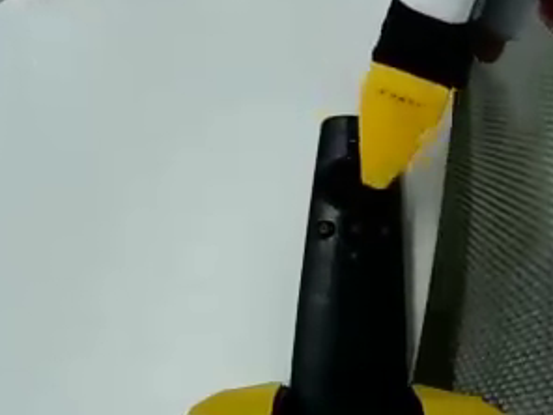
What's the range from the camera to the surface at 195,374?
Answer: 13.5 centimeters
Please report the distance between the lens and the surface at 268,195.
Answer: 17.9 centimeters
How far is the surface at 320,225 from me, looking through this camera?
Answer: 14.5 centimeters
